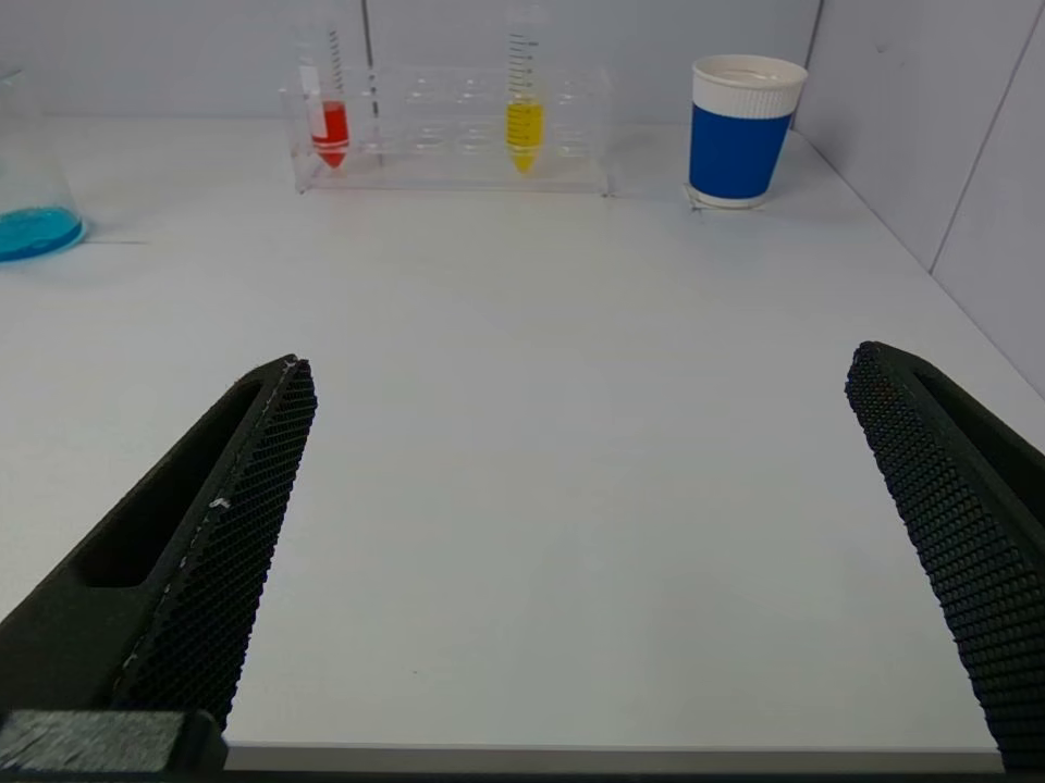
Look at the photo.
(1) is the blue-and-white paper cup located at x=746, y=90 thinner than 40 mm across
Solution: no
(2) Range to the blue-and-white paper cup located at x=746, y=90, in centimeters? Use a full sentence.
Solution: Looking through the camera, the blue-and-white paper cup located at x=746, y=90 is about 46.1 cm away.
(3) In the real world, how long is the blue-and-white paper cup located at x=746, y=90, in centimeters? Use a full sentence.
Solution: Tip to tip, the blue-and-white paper cup located at x=746, y=90 measures about 11.0 cm.
